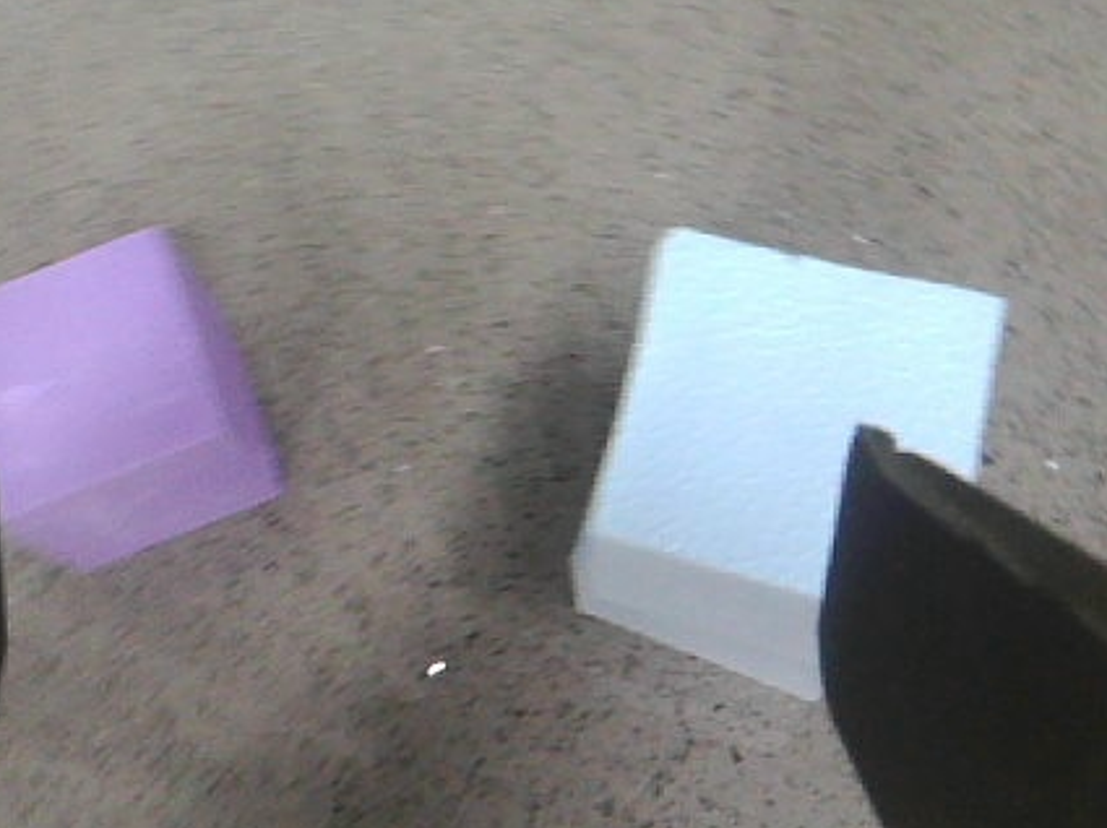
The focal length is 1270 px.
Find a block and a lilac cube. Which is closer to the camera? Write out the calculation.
Block: pixel (772, 352), depth ≈ 21.9 cm
Lilac cube: pixel (110, 412), depth ≈ 29.8 cm
Compare the depths: 21.9 < 29.8
Answer: block
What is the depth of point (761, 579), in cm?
20.6
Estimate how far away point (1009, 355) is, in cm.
33.5
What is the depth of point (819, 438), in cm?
21.2
